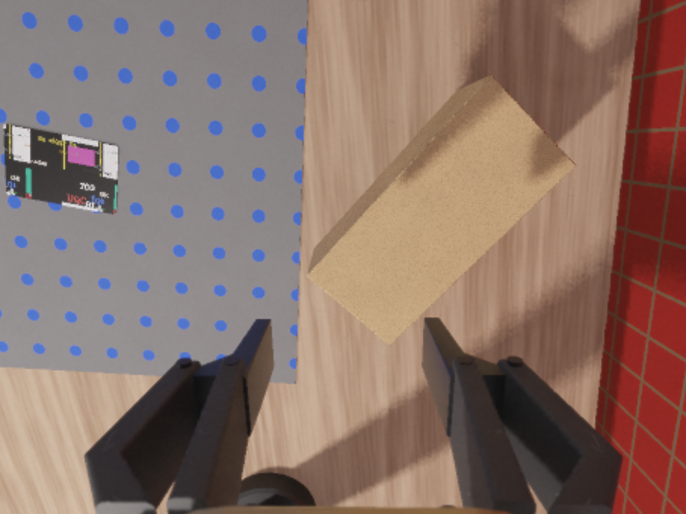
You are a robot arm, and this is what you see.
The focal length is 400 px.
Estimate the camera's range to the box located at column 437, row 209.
24.6 cm
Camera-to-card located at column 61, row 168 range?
30.8 cm
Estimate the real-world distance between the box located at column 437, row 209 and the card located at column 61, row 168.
28.4 cm
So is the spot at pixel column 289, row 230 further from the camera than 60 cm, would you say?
no
